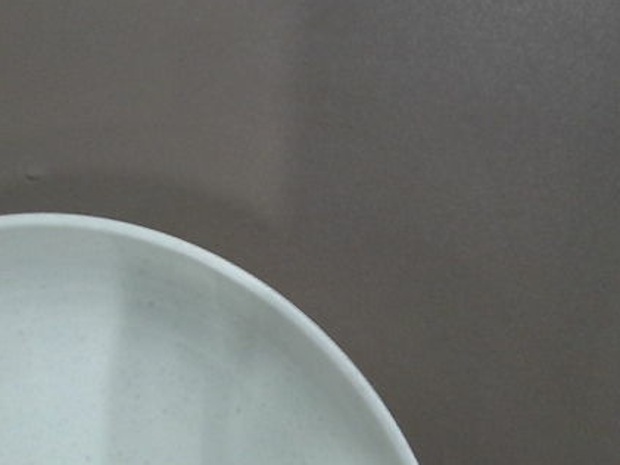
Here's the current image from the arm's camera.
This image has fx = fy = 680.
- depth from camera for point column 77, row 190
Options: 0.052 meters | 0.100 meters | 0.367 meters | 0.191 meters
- 0.191 meters
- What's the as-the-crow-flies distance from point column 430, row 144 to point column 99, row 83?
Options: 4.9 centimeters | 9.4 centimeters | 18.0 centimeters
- 9.4 centimeters
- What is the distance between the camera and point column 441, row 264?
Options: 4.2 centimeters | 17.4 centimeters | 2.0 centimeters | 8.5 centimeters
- 17.4 centimeters
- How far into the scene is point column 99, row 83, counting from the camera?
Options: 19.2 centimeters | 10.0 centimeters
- 19.2 centimeters
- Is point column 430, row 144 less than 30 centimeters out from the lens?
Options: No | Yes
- Yes
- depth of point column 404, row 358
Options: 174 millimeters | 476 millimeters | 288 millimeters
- 174 millimeters
